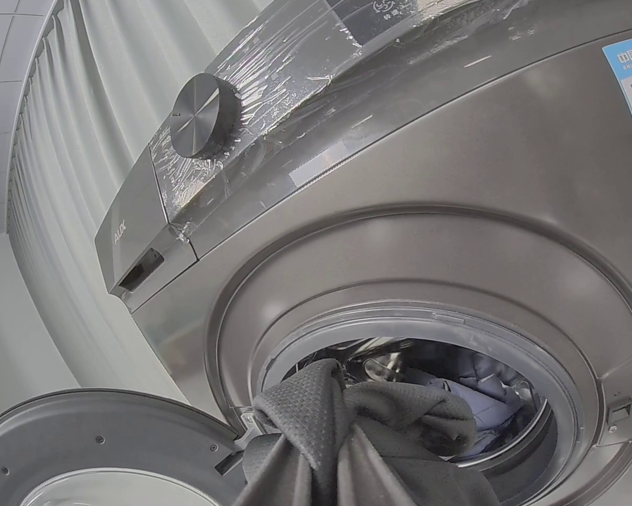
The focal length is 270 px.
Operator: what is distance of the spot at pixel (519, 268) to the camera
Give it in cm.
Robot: 13.4 centimetres
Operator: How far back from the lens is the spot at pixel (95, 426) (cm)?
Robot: 19.7 centimetres
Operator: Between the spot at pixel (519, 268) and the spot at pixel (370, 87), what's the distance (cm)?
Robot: 13.0 centimetres
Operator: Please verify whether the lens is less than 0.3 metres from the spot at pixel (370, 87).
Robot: yes
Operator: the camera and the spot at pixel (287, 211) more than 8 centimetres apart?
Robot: yes
